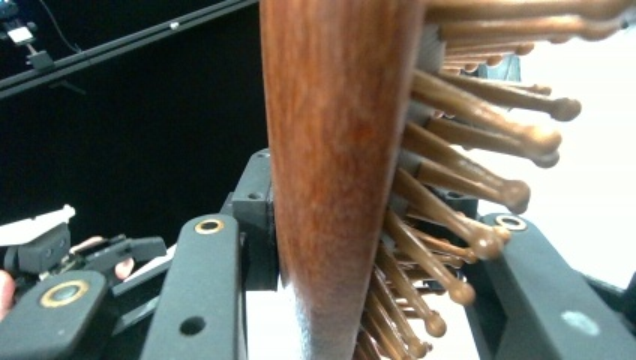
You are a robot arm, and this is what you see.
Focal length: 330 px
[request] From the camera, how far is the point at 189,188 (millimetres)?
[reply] approx. 1263 millimetres
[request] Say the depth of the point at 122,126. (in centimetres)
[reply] approx. 108.1 centimetres
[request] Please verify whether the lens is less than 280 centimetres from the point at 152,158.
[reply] yep
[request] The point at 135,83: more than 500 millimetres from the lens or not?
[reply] yep
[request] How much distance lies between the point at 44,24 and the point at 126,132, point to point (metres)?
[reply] approx. 0.353 metres
